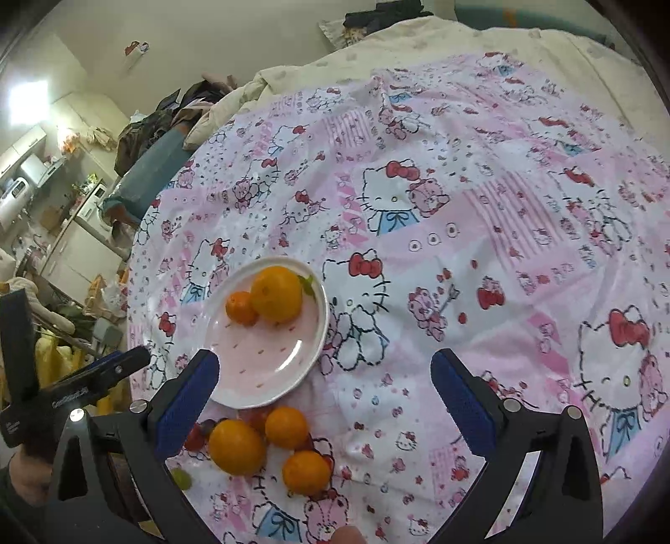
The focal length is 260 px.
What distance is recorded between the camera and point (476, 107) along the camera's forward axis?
0.338 metres

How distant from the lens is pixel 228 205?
472 mm

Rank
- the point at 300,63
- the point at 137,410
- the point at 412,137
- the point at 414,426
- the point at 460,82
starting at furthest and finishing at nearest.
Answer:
the point at 300,63 → the point at 460,82 → the point at 412,137 → the point at 414,426 → the point at 137,410

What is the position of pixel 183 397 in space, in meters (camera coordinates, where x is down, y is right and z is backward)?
(0.042, -0.050, -0.074)

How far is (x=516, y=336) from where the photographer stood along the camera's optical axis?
0.178 metres

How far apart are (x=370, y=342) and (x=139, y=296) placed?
496 millimetres

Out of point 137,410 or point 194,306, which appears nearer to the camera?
point 137,410

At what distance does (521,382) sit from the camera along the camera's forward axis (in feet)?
0.515

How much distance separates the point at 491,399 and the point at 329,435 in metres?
0.185

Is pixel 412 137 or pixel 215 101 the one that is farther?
pixel 215 101

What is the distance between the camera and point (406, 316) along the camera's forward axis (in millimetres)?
232

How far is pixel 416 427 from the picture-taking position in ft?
0.582

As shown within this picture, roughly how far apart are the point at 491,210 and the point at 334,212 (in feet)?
0.689

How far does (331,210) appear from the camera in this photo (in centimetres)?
36.0

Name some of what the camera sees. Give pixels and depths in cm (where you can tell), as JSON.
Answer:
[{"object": "plate", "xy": [260, 360], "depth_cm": 29.0}, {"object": "cream duvet", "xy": [419, 46]}]

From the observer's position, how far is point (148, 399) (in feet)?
0.972

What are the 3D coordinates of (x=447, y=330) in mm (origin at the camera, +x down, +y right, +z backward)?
(47, 111, -214)

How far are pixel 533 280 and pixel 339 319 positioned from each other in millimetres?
202
